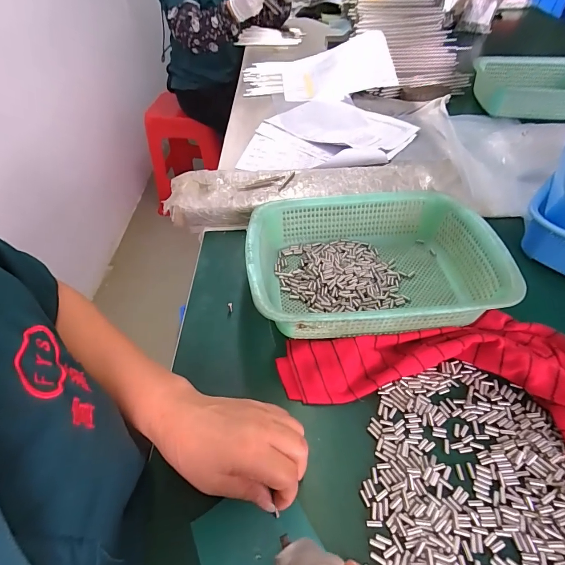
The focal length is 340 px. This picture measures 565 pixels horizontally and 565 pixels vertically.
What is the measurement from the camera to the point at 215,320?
0.436 meters

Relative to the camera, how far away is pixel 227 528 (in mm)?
293

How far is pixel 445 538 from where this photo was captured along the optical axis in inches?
11.13

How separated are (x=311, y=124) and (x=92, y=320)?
0.682m

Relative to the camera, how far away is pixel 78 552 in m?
0.172

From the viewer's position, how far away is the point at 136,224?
1724mm

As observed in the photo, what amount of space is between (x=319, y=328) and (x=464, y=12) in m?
1.468

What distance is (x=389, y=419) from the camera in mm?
351

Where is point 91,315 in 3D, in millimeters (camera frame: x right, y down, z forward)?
(-195, 33, 348)

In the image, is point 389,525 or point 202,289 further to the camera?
point 202,289

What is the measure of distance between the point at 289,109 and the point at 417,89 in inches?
13.36

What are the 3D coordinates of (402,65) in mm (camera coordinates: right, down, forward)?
(337, -607, 954)

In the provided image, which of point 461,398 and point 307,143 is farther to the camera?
point 307,143

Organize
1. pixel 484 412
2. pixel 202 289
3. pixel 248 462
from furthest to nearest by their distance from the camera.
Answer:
1. pixel 202 289
2. pixel 484 412
3. pixel 248 462

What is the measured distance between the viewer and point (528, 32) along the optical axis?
1.376 m

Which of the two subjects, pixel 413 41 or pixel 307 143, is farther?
pixel 413 41

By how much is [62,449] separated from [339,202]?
0.416 m

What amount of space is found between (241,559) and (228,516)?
0.107 ft

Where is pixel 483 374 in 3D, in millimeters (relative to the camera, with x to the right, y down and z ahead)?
(225, 103, 381)

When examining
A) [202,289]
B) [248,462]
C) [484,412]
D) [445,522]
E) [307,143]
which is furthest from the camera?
[307,143]

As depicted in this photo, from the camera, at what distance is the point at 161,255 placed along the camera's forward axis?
1.729 meters

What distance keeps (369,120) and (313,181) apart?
0.341 meters

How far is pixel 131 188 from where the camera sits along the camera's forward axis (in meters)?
1.640
